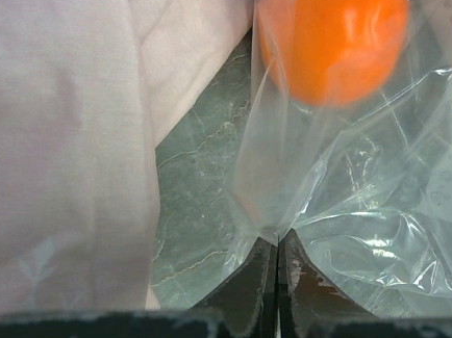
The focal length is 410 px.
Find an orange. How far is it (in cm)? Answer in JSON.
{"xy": [332, 7], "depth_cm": 16.4}
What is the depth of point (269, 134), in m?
0.198
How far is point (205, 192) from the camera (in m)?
0.192
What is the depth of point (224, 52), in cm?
18.7
